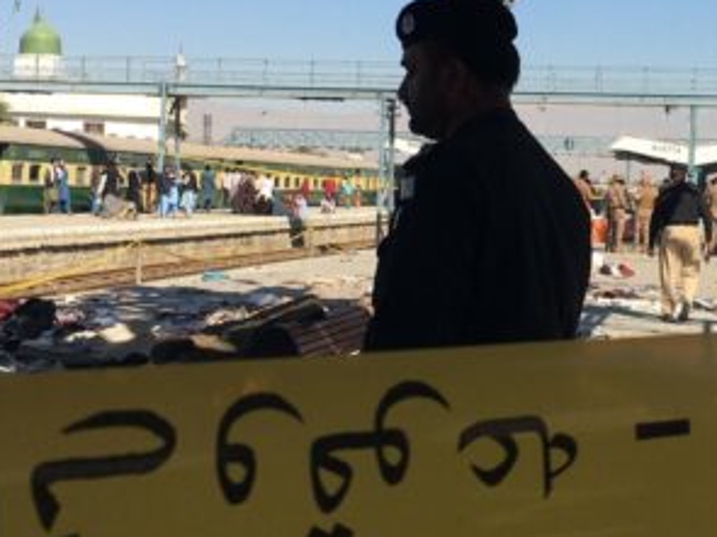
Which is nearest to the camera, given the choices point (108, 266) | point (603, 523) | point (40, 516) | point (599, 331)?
point (40, 516)

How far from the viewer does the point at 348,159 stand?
241ft

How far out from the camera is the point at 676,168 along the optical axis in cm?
1487

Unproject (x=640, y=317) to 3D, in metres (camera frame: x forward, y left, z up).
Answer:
(15.07, -3.53, -0.62)

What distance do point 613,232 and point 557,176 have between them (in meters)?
29.7

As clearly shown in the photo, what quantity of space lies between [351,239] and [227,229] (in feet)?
28.7

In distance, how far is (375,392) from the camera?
1.95 metres

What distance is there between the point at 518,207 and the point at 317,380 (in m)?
0.46

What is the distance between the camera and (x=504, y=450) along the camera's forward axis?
2.01 meters

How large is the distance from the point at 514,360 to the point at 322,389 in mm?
340

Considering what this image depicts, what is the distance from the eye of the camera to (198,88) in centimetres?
5020

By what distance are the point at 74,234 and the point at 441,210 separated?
19.0m

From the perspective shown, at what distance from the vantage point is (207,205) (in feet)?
161

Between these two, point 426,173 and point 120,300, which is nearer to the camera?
point 426,173

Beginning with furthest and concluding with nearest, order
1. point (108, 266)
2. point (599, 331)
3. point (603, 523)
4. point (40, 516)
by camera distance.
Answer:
point (108, 266) > point (599, 331) > point (603, 523) > point (40, 516)

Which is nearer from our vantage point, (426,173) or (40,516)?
(40,516)

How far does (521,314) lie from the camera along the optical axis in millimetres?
2097

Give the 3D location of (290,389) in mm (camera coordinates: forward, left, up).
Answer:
(1920, 100, -185)

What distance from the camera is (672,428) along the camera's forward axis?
2137 millimetres

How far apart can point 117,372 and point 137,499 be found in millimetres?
178

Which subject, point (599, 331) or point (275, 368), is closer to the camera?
point (275, 368)

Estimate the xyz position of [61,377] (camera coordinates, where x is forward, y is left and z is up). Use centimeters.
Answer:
(179, 40, -15)

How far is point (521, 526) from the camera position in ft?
6.60
